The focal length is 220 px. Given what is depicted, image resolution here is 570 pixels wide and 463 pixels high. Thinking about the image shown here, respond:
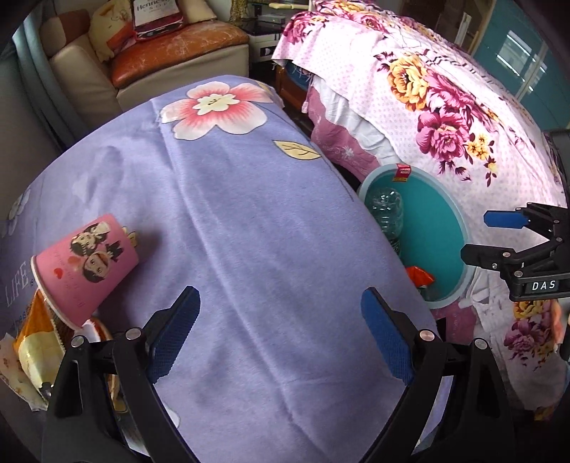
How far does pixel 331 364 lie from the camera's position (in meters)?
0.148

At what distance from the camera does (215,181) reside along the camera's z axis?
0.205 meters

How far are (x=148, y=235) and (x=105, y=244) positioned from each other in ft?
0.190

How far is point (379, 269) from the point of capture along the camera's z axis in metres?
0.183

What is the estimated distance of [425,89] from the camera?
281 mm

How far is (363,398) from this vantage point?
0.444 feet

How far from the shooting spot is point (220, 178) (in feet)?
0.678

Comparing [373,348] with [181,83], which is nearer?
[373,348]

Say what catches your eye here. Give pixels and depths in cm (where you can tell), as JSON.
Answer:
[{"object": "purple cloth", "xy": [232, 221], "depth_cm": 19.2}, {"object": "pink paper cup", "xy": [84, 265]}, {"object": "orange cushion", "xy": [178, 46]}, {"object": "yellow-orange wrapper", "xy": [34, 342]}]

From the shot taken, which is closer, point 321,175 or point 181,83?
point 321,175

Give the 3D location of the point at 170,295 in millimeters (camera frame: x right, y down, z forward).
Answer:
(-92, 53, 164)

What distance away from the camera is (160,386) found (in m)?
0.130

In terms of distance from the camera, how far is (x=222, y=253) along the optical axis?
181 millimetres

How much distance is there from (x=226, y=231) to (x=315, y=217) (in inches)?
3.21

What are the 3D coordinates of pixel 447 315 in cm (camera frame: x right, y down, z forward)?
(43.8, 21.8, 41.2)

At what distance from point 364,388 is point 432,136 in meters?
0.429

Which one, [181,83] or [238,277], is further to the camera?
[181,83]

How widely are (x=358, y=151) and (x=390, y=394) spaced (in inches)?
22.30
